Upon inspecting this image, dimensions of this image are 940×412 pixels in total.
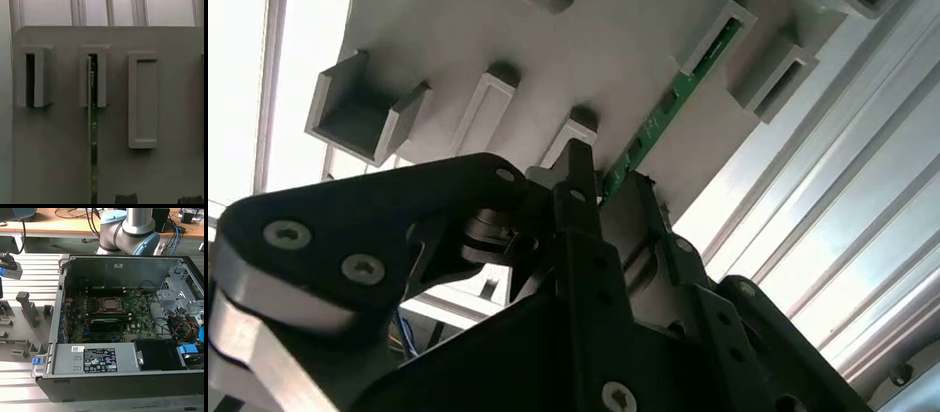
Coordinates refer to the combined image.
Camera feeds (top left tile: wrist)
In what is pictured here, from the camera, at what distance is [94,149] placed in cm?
24.9

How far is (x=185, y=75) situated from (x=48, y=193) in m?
0.113

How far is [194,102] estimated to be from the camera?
9.80 inches

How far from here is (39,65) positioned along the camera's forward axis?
232 mm

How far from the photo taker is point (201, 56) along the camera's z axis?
246mm

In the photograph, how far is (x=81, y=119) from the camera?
25.4 centimetres

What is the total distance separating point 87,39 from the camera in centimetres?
25.0

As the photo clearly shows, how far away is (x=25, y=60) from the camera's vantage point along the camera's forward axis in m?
0.233

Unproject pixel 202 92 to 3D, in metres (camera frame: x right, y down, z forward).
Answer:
(0.063, -0.006, 0.246)

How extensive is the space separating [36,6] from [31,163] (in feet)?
0.328

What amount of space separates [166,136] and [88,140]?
0.159 feet

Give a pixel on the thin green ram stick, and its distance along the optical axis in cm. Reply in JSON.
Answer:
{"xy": [92, 146], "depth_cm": 24.8}

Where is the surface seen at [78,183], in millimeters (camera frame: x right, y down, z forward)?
(-15, 50, 257)

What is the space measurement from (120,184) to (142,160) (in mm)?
20

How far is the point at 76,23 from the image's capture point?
0.261m
